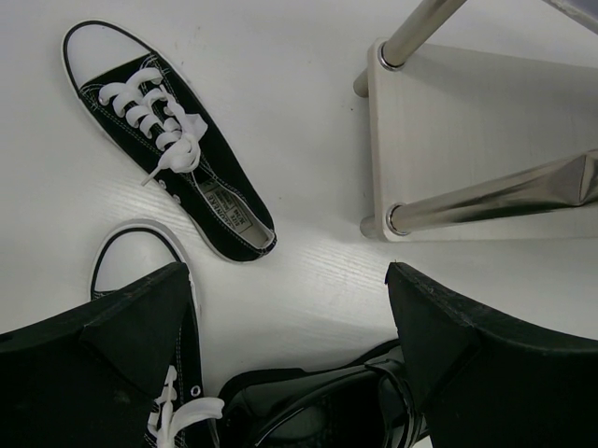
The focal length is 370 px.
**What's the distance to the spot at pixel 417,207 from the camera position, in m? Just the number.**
0.296

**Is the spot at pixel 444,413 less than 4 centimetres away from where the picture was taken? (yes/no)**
No

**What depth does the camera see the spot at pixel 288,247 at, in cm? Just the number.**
37.3

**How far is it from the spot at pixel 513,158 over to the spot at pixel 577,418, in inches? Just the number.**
15.4

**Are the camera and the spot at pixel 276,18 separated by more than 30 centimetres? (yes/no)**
Yes

